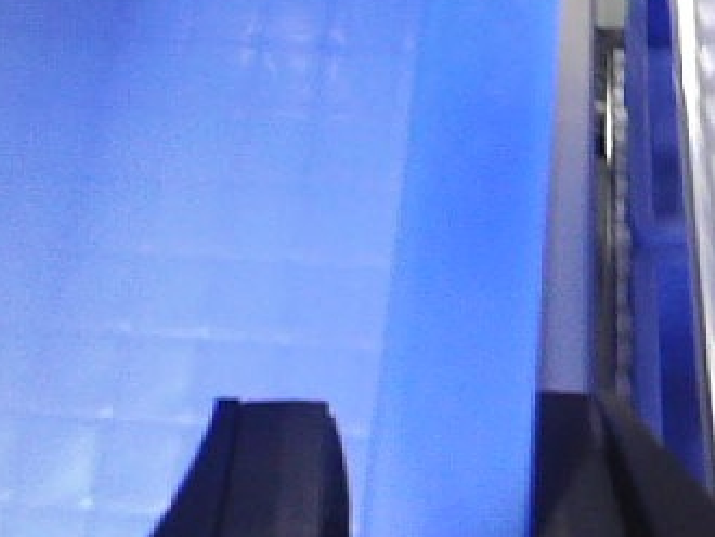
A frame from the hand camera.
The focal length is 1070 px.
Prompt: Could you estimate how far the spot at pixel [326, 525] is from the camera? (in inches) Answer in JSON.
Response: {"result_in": 3.7}

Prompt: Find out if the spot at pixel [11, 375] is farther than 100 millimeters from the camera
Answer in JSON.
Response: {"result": true}

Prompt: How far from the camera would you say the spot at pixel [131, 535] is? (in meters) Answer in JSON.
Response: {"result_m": 0.262}

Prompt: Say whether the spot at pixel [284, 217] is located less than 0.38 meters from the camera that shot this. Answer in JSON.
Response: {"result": true}

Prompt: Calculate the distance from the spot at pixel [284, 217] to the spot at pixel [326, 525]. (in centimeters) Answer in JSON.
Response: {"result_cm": 19.9}

